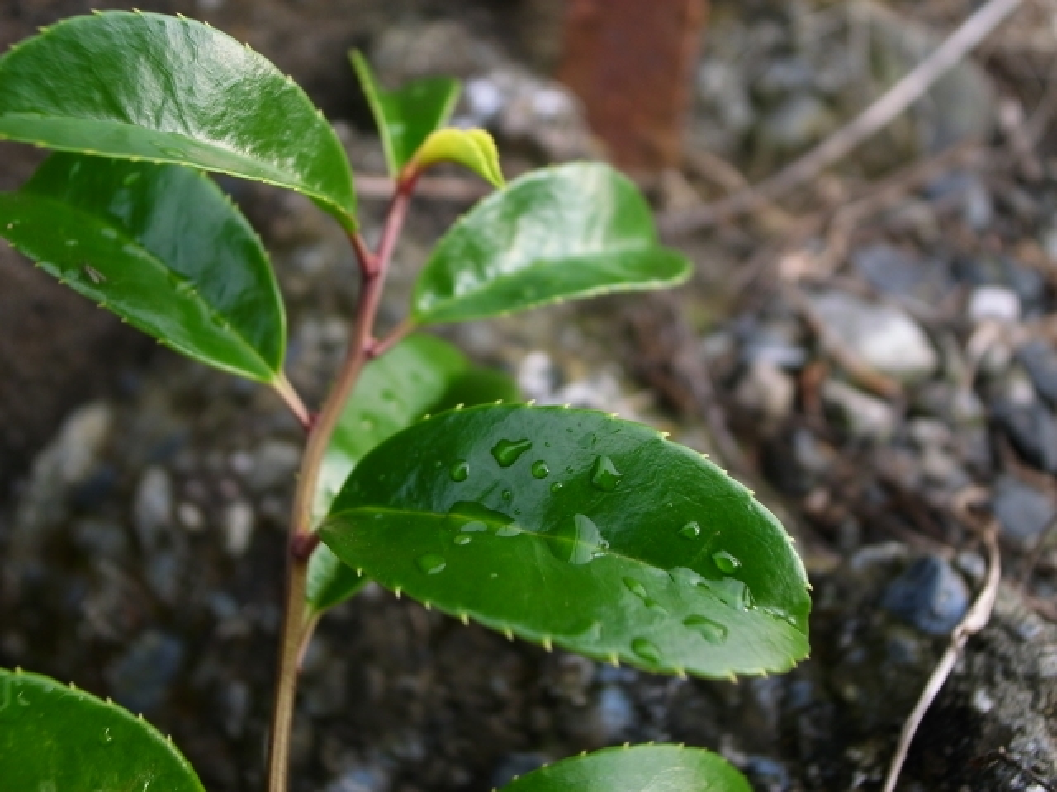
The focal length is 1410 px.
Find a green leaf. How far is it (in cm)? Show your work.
Location: (578, 538)
Edge pixels: (350, 479), (810, 604)
Span in pixels = sqrt((810 - 350)^2 + (604 - 479)^2) = 477 px
Real span ≈ 5.3 cm
Depth = focal length * real span / span in pixels = 1410 * 5.3 / 477 = 15.7 cm
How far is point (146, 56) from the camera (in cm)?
16.2
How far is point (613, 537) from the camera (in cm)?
15.7
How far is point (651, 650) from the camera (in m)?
0.147
